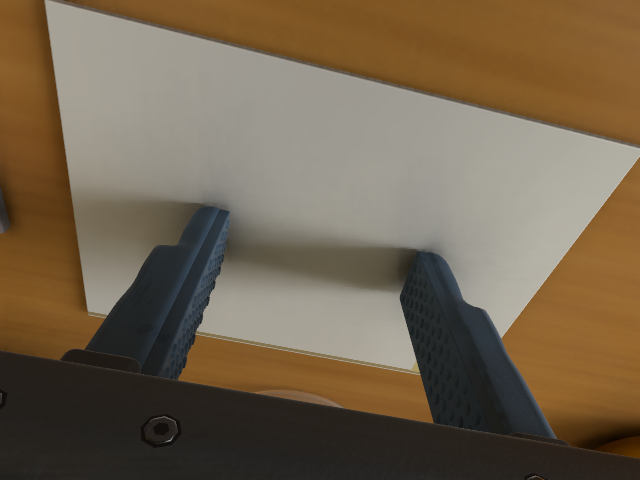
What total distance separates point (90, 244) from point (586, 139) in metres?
0.158

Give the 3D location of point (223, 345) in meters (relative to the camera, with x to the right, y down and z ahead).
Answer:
(-0.041, 0.045, 0.193)

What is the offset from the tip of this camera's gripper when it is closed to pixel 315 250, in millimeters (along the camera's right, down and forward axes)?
(-1, -2, 1)

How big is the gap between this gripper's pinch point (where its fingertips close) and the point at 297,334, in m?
0.044

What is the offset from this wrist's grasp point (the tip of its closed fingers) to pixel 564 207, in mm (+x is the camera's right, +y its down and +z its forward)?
(75, -15, -14)

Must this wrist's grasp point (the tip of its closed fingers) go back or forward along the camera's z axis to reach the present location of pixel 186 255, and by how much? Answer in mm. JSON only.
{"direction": "back", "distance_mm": 39}

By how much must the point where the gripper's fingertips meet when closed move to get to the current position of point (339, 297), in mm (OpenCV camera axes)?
(8, 16, 15)

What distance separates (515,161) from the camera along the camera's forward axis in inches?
5.10

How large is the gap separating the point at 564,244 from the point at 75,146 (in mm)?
154

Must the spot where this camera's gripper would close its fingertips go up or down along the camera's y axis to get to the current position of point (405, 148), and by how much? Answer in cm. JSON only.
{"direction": "up", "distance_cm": 3.1}

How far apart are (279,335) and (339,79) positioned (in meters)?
0.105

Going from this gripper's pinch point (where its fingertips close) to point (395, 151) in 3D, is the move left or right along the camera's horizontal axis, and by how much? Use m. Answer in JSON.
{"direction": "right", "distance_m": 0.022}

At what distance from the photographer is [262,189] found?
0.139 m

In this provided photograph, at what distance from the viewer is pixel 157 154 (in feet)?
0.437

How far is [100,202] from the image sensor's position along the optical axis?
145 millimetres

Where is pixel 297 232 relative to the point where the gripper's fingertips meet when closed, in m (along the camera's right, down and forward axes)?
(-0.007, -0.008, -0.003)

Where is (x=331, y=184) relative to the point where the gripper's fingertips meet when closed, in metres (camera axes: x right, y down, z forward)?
(0.004, -0.022, -0.016)

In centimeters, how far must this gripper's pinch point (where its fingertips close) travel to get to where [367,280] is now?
2.1

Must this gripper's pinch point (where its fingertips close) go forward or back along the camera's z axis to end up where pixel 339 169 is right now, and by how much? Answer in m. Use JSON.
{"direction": "back", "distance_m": 0.019}

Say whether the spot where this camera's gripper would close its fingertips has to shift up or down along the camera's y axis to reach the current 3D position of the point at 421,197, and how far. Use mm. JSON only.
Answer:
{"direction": "up", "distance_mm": 18}
